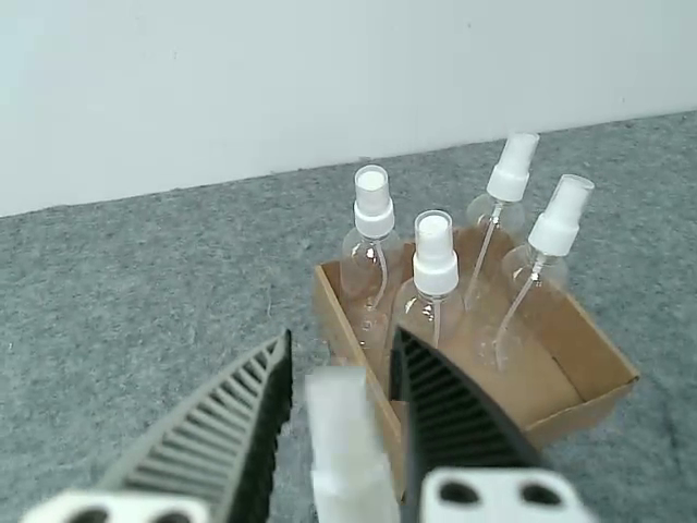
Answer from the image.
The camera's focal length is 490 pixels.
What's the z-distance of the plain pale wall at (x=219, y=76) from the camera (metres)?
0.400 m
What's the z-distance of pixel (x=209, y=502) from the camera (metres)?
0.076 m
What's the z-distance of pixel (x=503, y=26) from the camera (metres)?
0.435 m
